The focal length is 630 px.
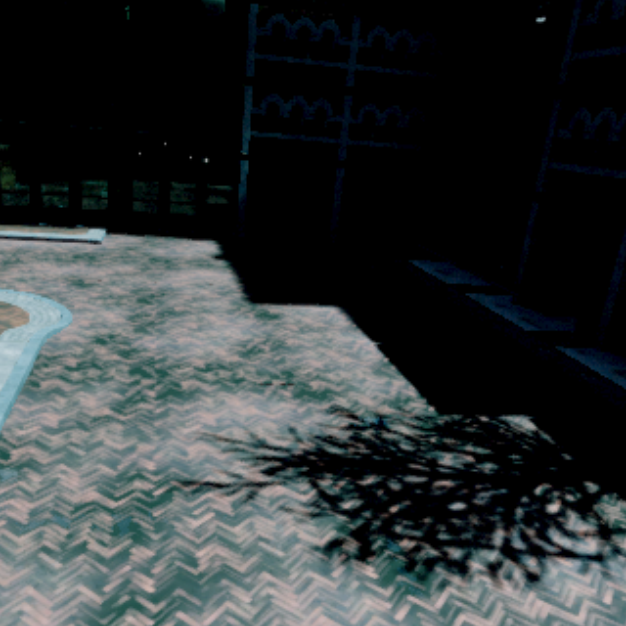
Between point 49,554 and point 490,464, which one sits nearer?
point 49,554

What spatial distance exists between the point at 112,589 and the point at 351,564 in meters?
2.70

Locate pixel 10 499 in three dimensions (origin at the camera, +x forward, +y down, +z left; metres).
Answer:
(7.63, 2.40, 3.85)

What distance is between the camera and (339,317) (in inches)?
667

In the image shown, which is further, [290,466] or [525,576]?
[290,466]

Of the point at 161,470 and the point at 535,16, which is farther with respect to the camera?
the point at 535,16

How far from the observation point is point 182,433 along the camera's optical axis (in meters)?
9.80

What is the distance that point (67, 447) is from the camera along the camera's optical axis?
9020 millimetres

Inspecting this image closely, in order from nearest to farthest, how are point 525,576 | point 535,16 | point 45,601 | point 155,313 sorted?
point 45,601 → point 525,576 → point 155,313 → point 535,16

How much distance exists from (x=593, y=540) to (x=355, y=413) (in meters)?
4.34

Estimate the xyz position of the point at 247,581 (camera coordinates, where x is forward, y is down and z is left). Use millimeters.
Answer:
(6690, 2987, 735)

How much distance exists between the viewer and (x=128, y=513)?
764 cm

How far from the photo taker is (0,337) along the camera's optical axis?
1263cm

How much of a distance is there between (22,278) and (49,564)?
505 inches

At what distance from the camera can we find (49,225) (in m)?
24.9

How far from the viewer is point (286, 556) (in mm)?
7184

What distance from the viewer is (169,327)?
48.4 feet

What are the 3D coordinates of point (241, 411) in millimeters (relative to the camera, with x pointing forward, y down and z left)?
(10771, 1763, 1270)

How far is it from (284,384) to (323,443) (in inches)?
93.8

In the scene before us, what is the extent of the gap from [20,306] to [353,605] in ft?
39.0

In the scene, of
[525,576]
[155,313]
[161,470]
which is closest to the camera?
[525,576]

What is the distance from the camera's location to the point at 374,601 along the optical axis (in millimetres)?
6627

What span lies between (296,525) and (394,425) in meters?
3.57
